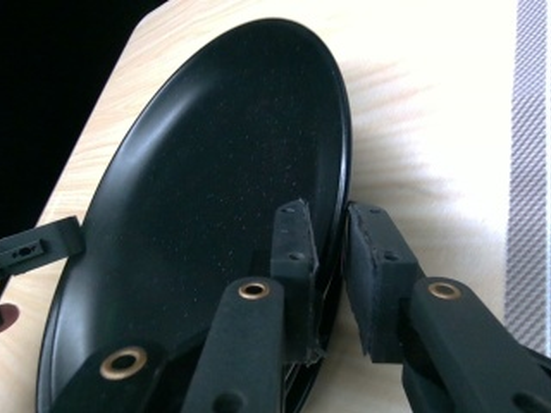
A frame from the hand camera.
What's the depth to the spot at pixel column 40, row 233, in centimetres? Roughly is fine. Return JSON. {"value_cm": 23}
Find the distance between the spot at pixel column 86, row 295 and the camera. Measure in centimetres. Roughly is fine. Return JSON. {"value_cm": 23}
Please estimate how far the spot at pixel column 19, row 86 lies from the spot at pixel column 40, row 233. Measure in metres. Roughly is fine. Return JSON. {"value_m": 0.94}
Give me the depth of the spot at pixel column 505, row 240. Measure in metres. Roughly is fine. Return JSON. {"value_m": 0.13}
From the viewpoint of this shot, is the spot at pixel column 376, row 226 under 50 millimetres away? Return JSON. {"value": false}
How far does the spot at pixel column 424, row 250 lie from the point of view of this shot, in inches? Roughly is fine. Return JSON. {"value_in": 6}
